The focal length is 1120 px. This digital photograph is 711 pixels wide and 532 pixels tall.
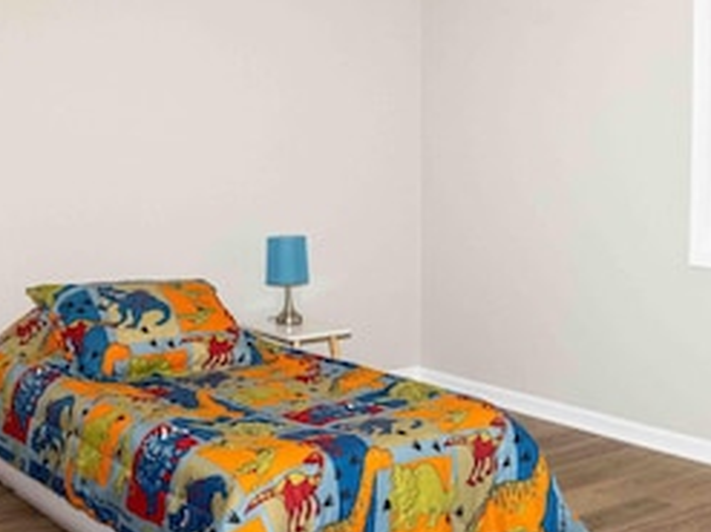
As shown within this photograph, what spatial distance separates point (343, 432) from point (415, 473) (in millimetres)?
244

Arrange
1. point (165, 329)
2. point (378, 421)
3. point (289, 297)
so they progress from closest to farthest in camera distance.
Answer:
point (378, 421) < point (165, 329) < point (289, 297)

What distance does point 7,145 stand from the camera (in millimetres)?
4558

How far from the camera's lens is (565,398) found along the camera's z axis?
17.1ft

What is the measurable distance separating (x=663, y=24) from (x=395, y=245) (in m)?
1.87

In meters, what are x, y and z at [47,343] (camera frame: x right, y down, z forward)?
(-1.13, 0.28, 4.20)

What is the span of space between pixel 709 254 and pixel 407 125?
1.85 m

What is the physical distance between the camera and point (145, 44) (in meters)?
4.87

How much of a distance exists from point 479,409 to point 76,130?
223cm

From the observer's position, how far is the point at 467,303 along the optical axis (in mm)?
5690

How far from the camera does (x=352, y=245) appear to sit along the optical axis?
566 centimetres

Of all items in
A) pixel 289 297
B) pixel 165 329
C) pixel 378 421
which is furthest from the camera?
pixel 289 297

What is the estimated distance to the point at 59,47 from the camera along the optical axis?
15.2 ft

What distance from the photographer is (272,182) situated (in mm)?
5346

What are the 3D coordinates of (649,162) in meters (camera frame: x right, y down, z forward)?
(1.25, -0.44, 4.72)

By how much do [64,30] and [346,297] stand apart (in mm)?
1916

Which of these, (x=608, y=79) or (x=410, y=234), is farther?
(x=410, y=234)

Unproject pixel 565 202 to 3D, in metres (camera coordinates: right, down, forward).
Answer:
(0.97, -0.29, 5.13)

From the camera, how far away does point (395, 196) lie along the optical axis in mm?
5802

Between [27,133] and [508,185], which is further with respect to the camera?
[508,185]

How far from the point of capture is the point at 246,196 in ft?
17.3

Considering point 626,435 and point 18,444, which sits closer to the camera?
point 18,444

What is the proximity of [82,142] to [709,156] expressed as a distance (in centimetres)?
261
